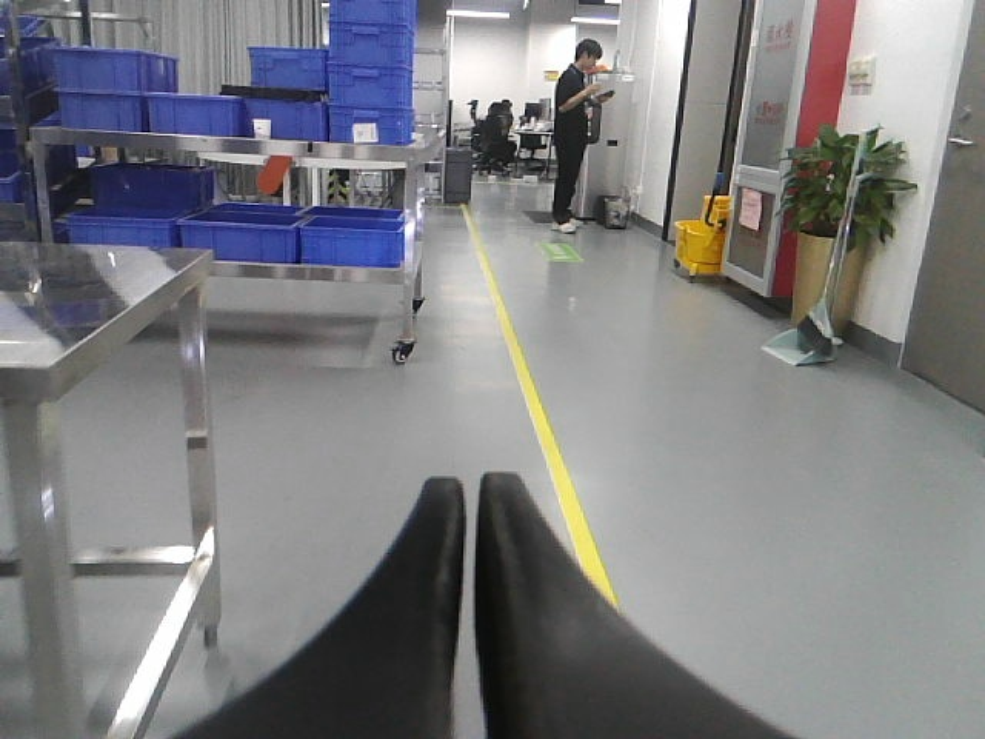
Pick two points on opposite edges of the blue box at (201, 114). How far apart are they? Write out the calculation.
True size ~ 36.6 cm
Opposite edges: (149, 112), (246, 117)
Apparent size = sqrt((246 - 149)**2 + (117 - 112)**2) = 97 px
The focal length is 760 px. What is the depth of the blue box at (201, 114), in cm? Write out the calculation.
Distance from the camera = focal length * true size / apparent size = 760 * 36.6 / 97 = 286.8 cm
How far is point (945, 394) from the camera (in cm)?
309.0
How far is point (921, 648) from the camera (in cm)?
157.7
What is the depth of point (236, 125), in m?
2.964
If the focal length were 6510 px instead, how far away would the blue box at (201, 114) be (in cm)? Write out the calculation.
Distance from the camera = focal length * true size / apparent size = 6510 * 36.6 / 97 = 2456.4 cm
